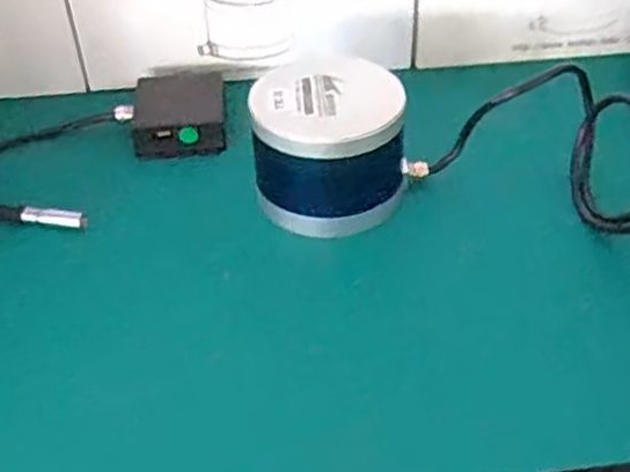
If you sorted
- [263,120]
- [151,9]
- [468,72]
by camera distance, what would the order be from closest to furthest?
[263,120], [151,9], [468,72]

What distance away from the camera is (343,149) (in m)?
0.494

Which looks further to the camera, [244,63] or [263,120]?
[244,63]

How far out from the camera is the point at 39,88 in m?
0.665

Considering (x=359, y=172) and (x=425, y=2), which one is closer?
(x=359, y=172)

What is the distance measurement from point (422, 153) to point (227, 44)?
0.629 ft

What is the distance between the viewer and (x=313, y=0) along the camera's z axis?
0.644m

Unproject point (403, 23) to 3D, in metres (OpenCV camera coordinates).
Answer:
(0.072, -0.173, 0.664)

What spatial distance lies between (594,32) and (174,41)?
350mm

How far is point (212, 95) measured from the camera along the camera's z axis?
62.7cm

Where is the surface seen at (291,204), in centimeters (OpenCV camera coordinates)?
(-1.6, -2.1, 54.0)

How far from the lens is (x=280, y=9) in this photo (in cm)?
64.6

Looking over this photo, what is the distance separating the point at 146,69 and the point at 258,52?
9.2 centimetres

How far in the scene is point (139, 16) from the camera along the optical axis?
63.7 centimetres

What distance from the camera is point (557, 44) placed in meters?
0.689

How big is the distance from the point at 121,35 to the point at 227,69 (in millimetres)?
87

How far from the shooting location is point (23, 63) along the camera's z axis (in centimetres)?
65.0

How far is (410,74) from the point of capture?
701mm

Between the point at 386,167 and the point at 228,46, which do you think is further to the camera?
the point at 228,46

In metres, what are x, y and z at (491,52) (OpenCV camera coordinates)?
(0.151, -0.157, 0.695)

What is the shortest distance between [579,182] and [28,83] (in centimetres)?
43.1

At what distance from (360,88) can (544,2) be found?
230mm

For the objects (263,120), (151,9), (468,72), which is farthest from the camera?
(468,72)
